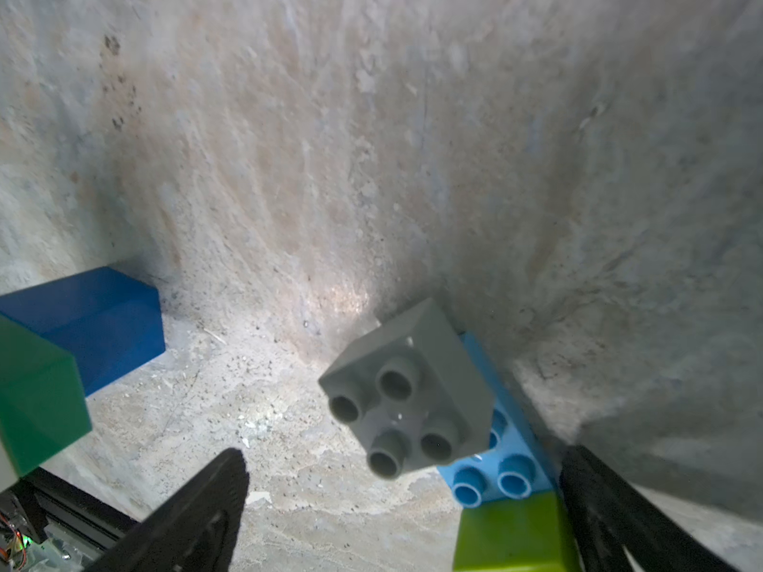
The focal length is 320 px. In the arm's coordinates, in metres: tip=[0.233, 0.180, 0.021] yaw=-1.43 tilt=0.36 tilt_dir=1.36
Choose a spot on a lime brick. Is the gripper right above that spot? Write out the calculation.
Lime brick: pixel (512, 535)
Going straight down, the gripper lands at: (419, 417)
Error right in the picture ≈ 0.032 m
Error up in the picture ≈ -0.009 m
Picture right, in the arm's axes = (cos(yaw), sin(yaw)) = (cos(-1.43), sin(-1.43)) = (0.140, -0.990)
Picture up, in the arm's axes = (-sin(yaw), cos(yaw)) = (0.990, 0.140)
Move = error right × picture right + error up × picture up = 0.032 × (0.140, -0.990) + (-0.009) × (0.990, 0.140) = (-0.004, -0.033) m
Target = tip + move = (0.233, 0.180) + (-0.004, -0.033) = (0.229, 0.147) m
Distance to move = √((-0.004)² + (-0.033)²) = 0.033 m
Lined up (within 0.02 m)? 0.033 ≥ 0.02, so no
